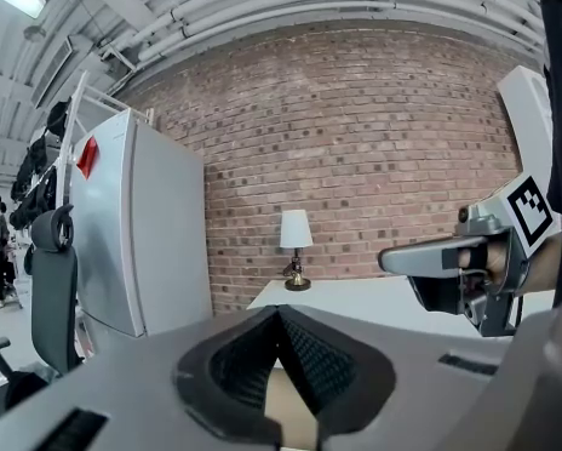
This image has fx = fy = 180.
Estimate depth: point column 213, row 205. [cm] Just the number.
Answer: 109.7
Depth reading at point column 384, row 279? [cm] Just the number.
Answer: 88.6
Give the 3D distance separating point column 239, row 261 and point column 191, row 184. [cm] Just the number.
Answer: 52.0
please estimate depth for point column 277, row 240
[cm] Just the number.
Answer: 102.7
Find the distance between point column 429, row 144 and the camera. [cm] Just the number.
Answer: 83.8
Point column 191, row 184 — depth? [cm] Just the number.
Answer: 91.3
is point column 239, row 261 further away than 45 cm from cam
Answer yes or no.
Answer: yes
